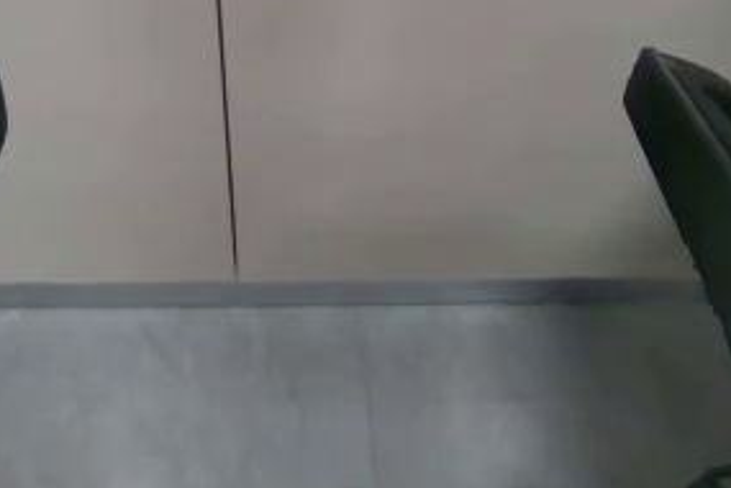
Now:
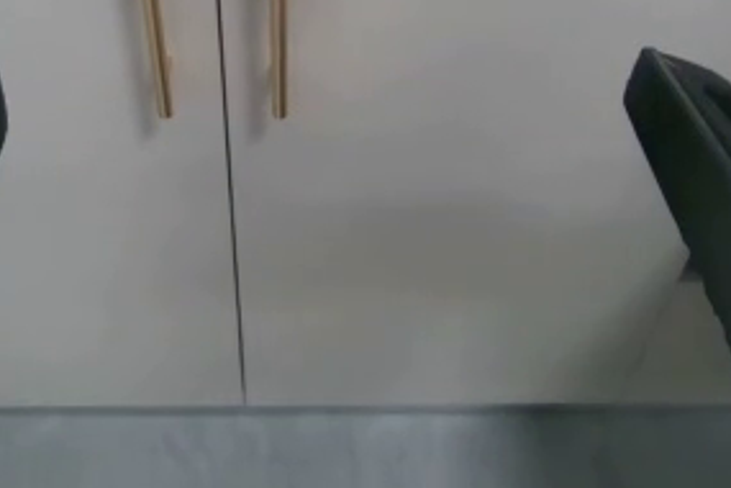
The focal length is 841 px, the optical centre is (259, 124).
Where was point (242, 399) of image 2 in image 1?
[233, 274]
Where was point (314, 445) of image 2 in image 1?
[318, 338]
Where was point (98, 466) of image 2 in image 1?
[67, 362]
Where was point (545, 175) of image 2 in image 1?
out of view
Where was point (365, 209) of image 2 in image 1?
out of view
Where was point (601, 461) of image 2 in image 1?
[653, 352]
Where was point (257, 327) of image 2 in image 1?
[250, 165]
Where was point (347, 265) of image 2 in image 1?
[360, 70]
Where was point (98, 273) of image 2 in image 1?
[54, 81]
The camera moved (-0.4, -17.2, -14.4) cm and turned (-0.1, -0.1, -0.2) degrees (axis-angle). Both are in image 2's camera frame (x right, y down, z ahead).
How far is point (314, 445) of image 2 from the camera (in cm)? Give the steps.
In image 1: (318, 338)
Lens distortion: small
With the camera's turn undone = (318, 338) rotated by (0.1, 0.1, 0.2) degrees = (319, 337)
Disparity in y = 337 - 445 = -108 px
Pixels from centre = 337 - 124 = 213 px
Depth = (focal length · move down - pixels from centre · move ahead) / disparity = (841 · (-17.2) - 213 · (-14.4)) / (-108) = (-14465.2 - (-3067.2)) / (-108) = -11398 / (-108) = 105.5 cm
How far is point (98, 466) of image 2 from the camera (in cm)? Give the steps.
In image 1: (67, 362)
Lens distortion: small
With the camera's turn undone = (67, 362) rotated by (0.1, 0.1, 0.2) degrees = (68, 360)
Disparity in y = 360 - 466 = -106 px
Pixels from centre = 360 - 124 = 236 px
Depth = (focal length · move down - pixels from centre · move ahead) / disparity = (841 · (-17.2) - 236 · (-14.4)) / (-106) = (-14465.2 - (-3398.4)) / (-106) = -11066.8 / (-106) = 104.4 cm
